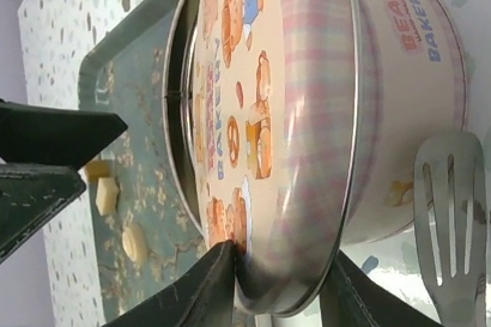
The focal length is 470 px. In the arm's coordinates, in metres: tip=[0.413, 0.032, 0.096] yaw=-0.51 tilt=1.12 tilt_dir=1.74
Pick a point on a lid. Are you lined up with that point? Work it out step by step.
Lid: at (277, 44)
Spot straight below the gripper: (366, 237)
Error right in the image ≈ 0.032 m, ignoring height (the point only appears left of the landing spot because of the viewpoint)
Error up in the image ≈ 0.056 m
Image right, in the arm's axes = (cos(yaw), sin(yaw)) = (cos(-0.51), sin(-0.51)) = (0.873, -0.488)
Image up, in the arm's axes = (-sin(yaw), cos(yaw)) = (0.488, 0.873)
Move = error right * image right + error up * image up = 0.032 * (0.873, -0.488) + 0.056 * (0.488, 0.873) = (0.055, 0.033) m
Goal = tip + move = (0.413, 0.032) + (0.055, 0.033) = (0.468, 0.065) m
Length of the move = sqrt(0.055^2 + 0.033^2) = 0.064 m
Lined up (within 0.02 m)? 0.064 >= 0.02, so no
